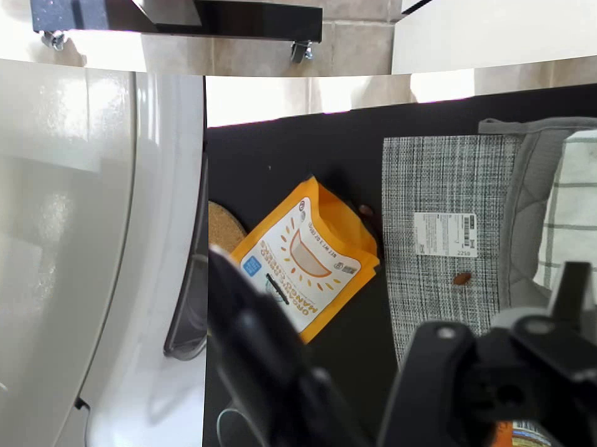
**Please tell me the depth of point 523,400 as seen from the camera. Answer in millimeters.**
about 92 mm

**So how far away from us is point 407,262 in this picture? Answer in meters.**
about 0.47 m

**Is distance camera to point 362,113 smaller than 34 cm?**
no

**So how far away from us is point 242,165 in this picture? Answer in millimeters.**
about 446 mm

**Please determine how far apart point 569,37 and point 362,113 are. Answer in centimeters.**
about 32 cm

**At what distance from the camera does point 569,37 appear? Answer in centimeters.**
about 58 cm

